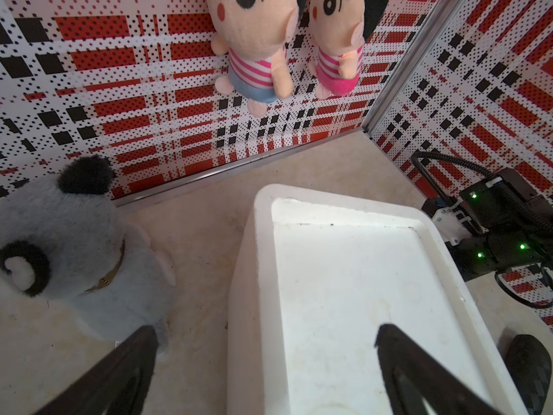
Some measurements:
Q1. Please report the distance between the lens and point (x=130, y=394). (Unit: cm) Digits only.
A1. 7.9

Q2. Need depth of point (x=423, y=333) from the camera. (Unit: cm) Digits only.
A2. 19.7

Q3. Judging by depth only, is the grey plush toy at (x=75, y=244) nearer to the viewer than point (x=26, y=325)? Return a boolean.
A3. True

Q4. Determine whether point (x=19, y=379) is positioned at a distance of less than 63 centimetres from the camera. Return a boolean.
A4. True

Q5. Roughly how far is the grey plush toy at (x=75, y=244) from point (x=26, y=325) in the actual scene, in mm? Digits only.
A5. 242

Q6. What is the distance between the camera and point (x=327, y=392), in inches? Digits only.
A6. 6.0

